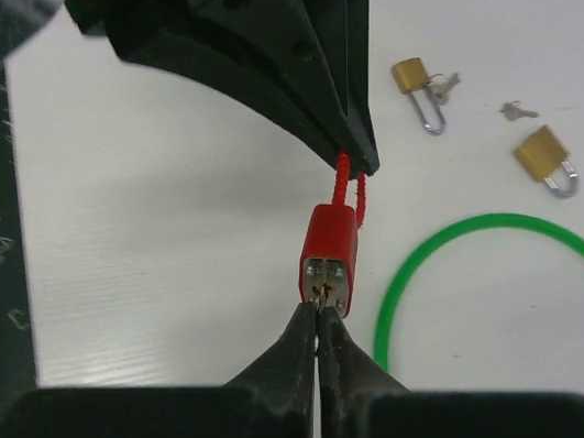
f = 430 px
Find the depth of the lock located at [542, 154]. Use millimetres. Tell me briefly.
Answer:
The depth of the lock located at [542, 154] is 409 millimetres.
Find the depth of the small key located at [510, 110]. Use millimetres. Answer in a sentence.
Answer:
The depth of the small key located at [510, 110] is 428 millimetres.
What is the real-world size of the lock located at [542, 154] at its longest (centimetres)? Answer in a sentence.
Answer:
Measured end to end, the lock located at [542, 154] is approximately 7.2 centimetres.
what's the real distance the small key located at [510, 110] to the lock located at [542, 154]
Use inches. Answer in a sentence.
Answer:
The actual distance between the small key located at [510, 110] and the lock located at [542, 154] is close to 2.2 inches.
